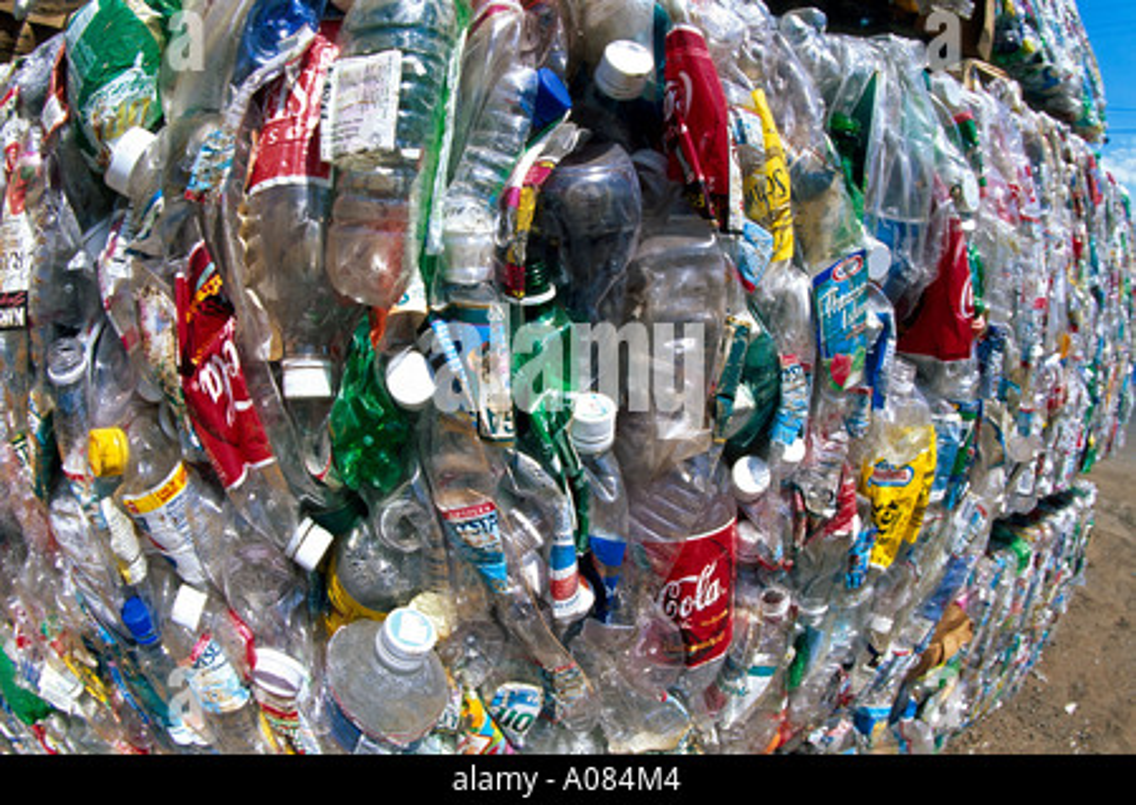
Roughly how long would you say the plastic bottle cap near (127,157) is? Use a full sentence. At its longest, the plastic bottle cap near (127,157) measures roughly 32 millimeters.
between the plastic bottle cap near (127,157) and the yellow label near (771,185) which is further from camera
Use a full sentence. Comparing how far the plastic bottle cap near (127,157) and the yellow label near (771,185) are from the camera, the farther is the yellow label.
Where along the depth axis is the bottle label near (215,372), counting from the camera? Use a full sentence. The camera sees the bottle label near (215,372) at a depth of 375 millimeters.
